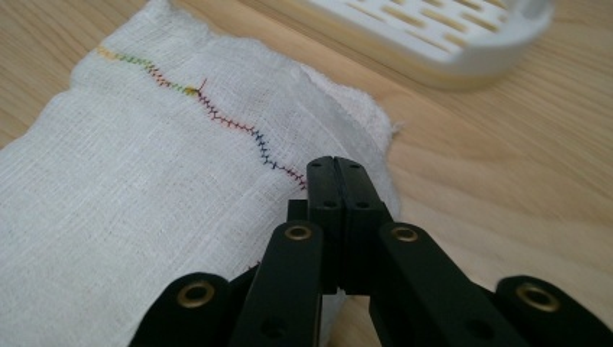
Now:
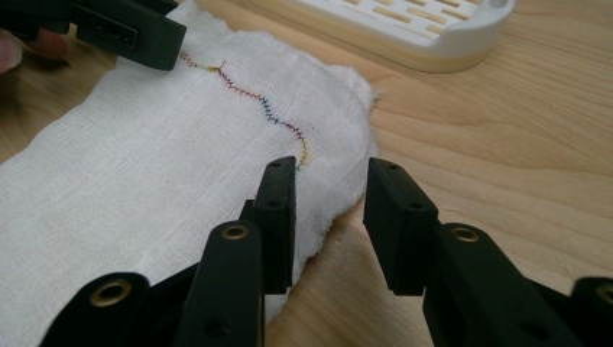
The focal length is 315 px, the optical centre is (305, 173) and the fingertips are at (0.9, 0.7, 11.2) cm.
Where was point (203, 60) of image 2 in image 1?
[178, 76]
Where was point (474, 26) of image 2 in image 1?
[504, 43]
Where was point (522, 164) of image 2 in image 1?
[547, 213]
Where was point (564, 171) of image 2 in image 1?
[594, 224]
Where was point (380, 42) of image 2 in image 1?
[389, 51]
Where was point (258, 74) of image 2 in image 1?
[249, 99]
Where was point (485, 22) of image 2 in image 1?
[516, 38]
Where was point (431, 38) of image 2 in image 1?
[450, 51]
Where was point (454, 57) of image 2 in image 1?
[475, 75]
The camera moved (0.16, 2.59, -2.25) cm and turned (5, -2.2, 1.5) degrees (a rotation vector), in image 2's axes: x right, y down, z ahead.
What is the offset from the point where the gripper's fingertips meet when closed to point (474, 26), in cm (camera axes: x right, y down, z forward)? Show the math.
In image 1: (504, 43)
Lens distortion: small
Corrected for the turn = (504, 43) rotated by (-5, 2.2, -1.5) degrees = (511, 66)
Shift in y = 66 - 26 = 40 px
Pixels from centre = 66 - 173 = -107 px
Depth = (focal length * move down - pixels from centre * move ahead) / shift = (315 * 2.59 - (-107) * (-2.25)) / 40 = (815.85 - 240.75) / 40 = 575.1 / 40 = 14.4 cm
Right of the camera = (x - centre x) * depth / focal length = (474 - 305) * 14.4 / 315 = 7.7 cm
Down from the camera = (y - centre y) * depth / focal length = (26 - 173) * 14.4 / 315 = -6.7 cm
From the fingertips = (right, down, depth) - fingertips = (7.7, -6.7, 14.4) - (0.9, 0.7, 11.2) = (6.8, -7.4, 3.2) cm
If I closed now, would that point be between the fingertips? no
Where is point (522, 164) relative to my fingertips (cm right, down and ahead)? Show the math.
In image 1: (547, 213)
Lens distortion: small
Corrected for the turn = (547, 213) rotated by (-5, 2.2, -1.5) degrees = (572, 236)
Shift in y = 236 - 164 = 72 px
Pixels from centre = 236 - 173 = 63 px
Depth = (focal length * move down - pixels from centre * move ahead) / shift = (315 * 2.59 - 63 * (-2.25)) / 72 = (815.85 - (-141.75)) / 72 = 957.6 / 72 = 13.3 cm
Right of the camera = (x - centre x) * depth / focal length = (522 - 305) * 13.3 / 315 = 9.2 cm
Down from the camera = (y - centre y) * depth / focal length = (164 - 173) * 13.3 / 315 = -0.4 cm
From the fingertips = (right, down, depth) - fingertips = (9.2, -0.4, 13.3) - (0.9, 0.7, 11.2) = (8.3, -1.1, 2.1) cm
If I closed now, would that point be between the fingertips? no
